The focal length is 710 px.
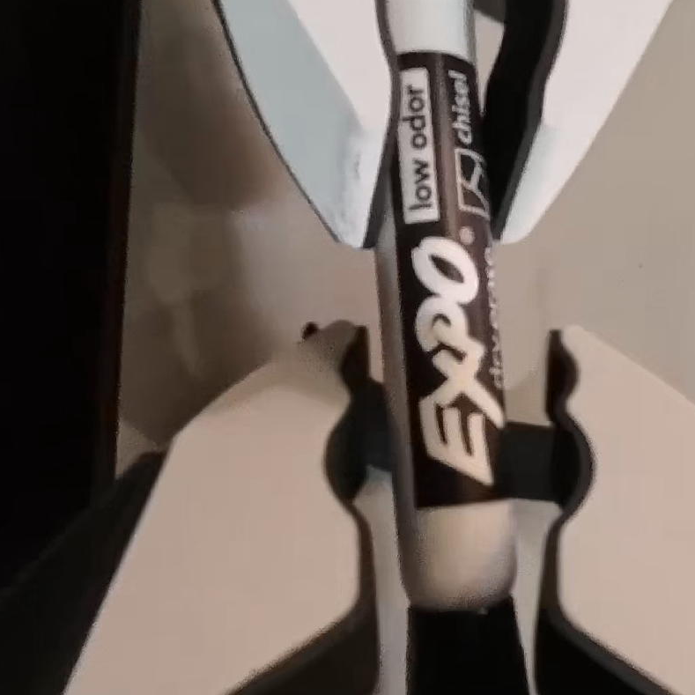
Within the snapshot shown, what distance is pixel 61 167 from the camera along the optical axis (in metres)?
0.26

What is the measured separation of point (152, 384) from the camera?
0.528ft

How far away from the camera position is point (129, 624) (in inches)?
2.96

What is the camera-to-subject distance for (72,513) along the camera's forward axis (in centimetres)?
24.5

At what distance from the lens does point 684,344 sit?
23.9 cm

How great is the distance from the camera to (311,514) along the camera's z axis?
8.6cm

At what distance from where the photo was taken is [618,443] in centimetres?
9.3

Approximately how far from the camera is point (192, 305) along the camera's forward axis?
0.17m
